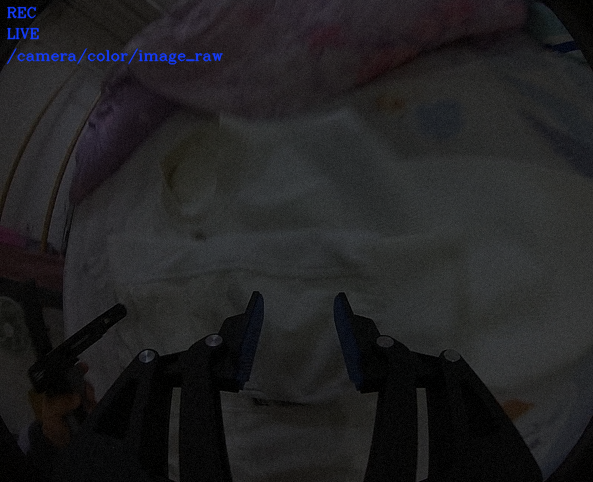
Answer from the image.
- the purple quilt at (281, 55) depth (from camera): 262 mm
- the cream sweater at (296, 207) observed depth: 239 mm
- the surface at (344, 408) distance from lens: 173 mm
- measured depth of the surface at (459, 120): 208 mm
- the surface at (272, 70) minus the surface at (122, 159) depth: -214 mm
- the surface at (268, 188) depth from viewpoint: 259 mm
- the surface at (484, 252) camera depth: 175 mm
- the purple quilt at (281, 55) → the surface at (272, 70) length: 29 mm
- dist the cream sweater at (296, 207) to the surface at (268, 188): 45 mm
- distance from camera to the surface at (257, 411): 203 mm
